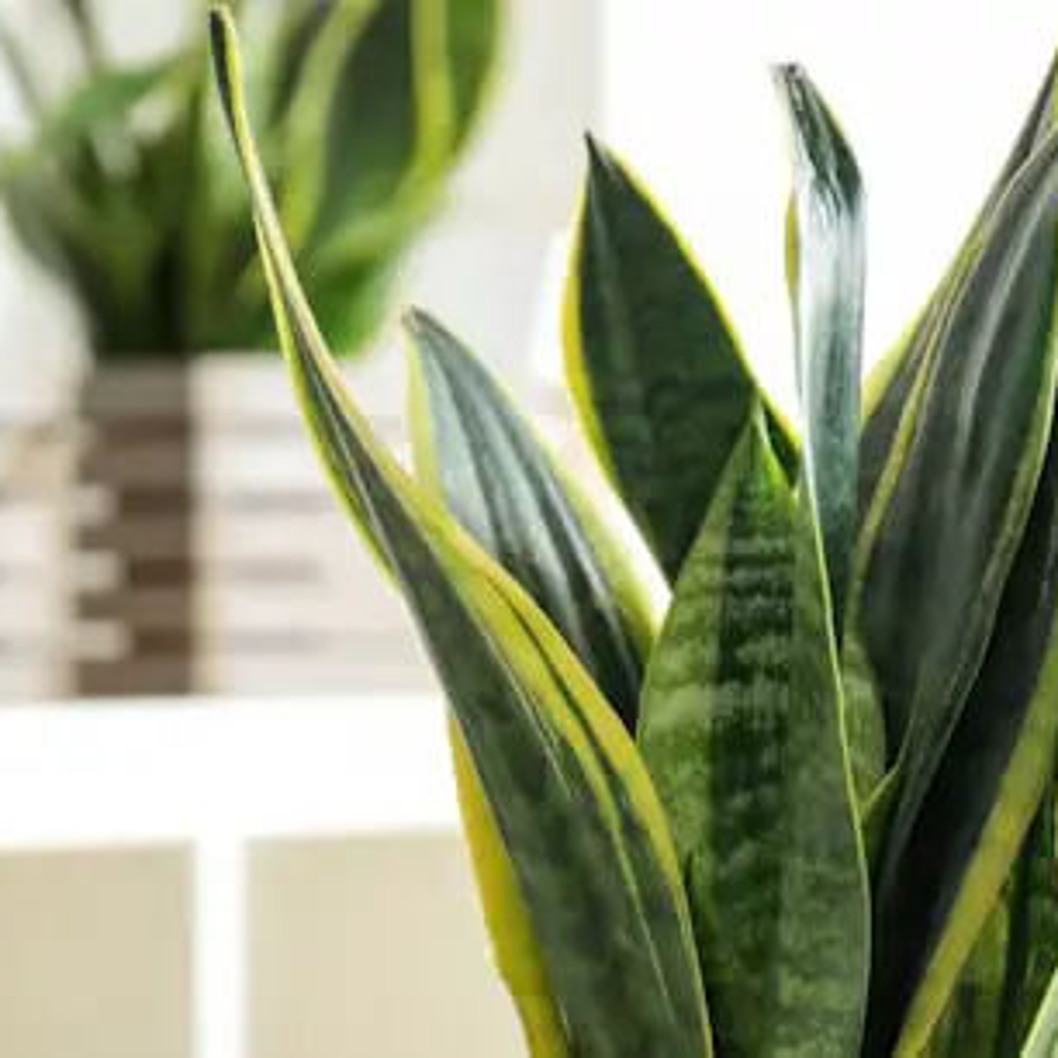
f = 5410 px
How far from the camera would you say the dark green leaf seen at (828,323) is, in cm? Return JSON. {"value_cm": 125.3}
